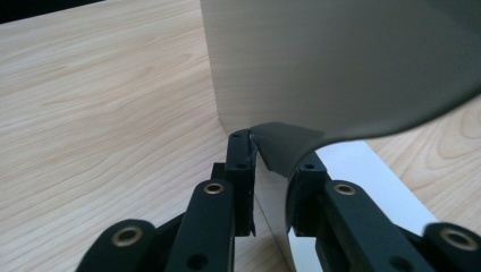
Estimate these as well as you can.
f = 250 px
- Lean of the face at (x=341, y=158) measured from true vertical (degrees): 90
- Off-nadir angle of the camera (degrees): 42
